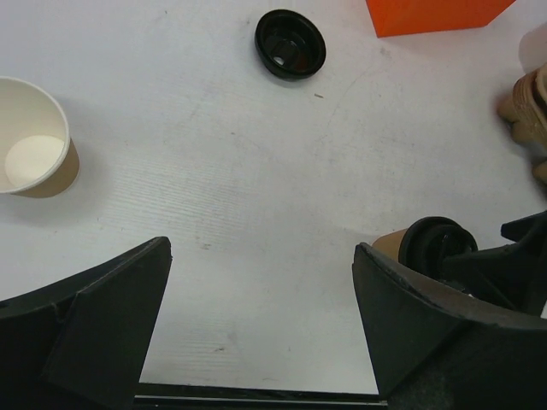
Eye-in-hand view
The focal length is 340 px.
If this photo were rotated 90 degrees clockwise, would the tan paper cup seen at 38,155 end up nearer the top or bottom?
A: top
B: bottom
Answer:
A
If the tan paper cup seen at 38,155 were pushed sideways until it fit snugly against the black lid seen at 291,49, which way would it travel in the photo, left or right?
A: left
B: right
Answer:
B
To drag a selection box from the center of the black lid seen at 291,49 to the center of the tan paper cup seen at 38,155 in top-origin pixel coordinates, would the y displacement be positive or negative?
A: negative
B: positive
Answer:
B
